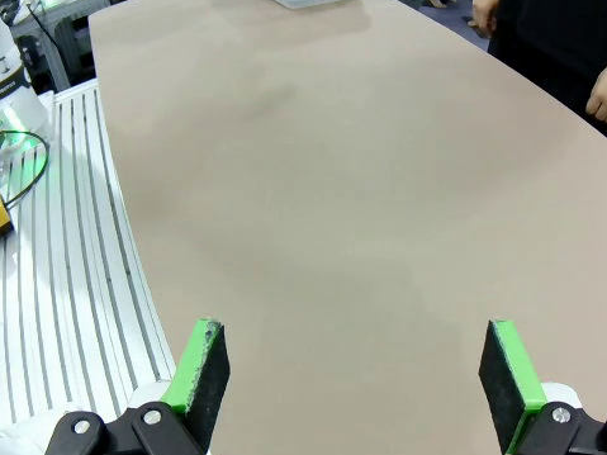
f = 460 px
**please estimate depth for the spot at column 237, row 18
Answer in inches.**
32.2 in.

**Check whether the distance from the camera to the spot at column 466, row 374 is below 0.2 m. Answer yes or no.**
No.

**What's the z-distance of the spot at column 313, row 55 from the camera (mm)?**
689 mm.

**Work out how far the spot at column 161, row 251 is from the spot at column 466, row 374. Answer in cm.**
30.3 cm.

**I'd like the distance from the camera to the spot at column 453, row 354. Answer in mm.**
346 mm.

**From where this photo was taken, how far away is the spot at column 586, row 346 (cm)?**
33.6 cm.

